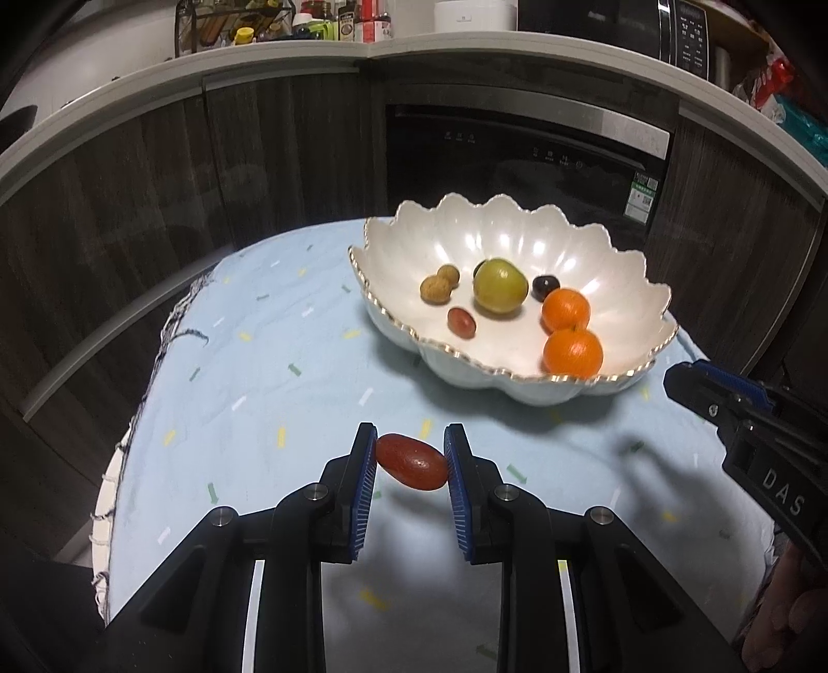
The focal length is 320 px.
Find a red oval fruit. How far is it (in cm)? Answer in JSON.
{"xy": [415, 464], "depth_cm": 10.9}
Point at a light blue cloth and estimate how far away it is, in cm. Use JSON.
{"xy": [280, 309], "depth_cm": 29.0}
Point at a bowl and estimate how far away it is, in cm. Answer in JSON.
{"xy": [407, 248], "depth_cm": 31.1}
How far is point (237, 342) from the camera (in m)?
0.256
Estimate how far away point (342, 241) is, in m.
0.393
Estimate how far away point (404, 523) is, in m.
0.158
